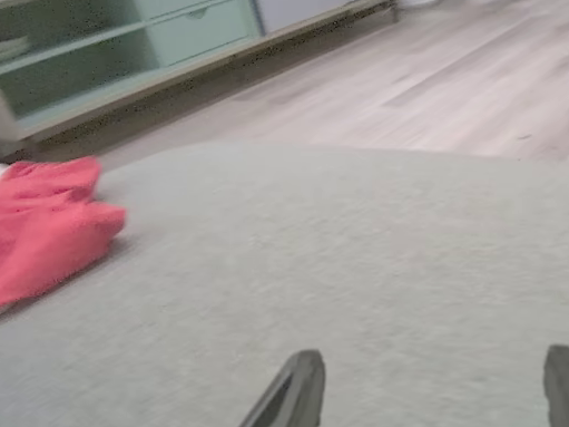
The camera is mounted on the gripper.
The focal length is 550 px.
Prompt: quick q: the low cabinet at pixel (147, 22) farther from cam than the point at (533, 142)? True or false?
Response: true

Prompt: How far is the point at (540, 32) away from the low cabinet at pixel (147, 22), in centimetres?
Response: The distance is about 143.2 centimetres.

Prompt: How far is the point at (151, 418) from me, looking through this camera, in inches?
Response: 8.4 inches, roughly.

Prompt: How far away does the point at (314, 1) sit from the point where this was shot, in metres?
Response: The point at (314, 1) sits about 2.588 metres away.

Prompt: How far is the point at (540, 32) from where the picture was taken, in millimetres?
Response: Looks like 2158 millimetres.

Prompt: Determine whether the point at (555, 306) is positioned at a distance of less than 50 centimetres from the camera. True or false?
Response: true

